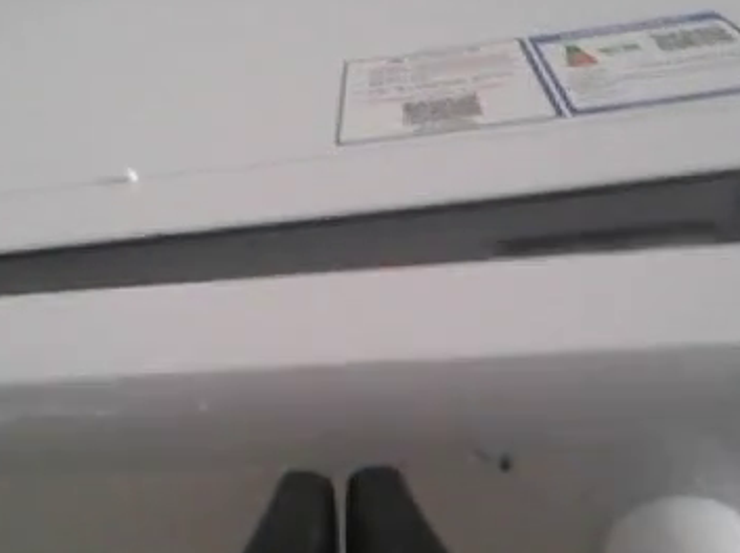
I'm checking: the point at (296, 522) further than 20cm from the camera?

no

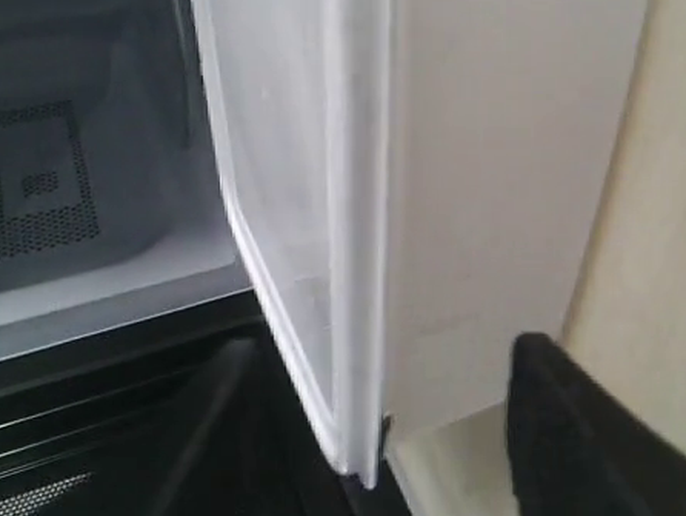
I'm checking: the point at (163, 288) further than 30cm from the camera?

yes

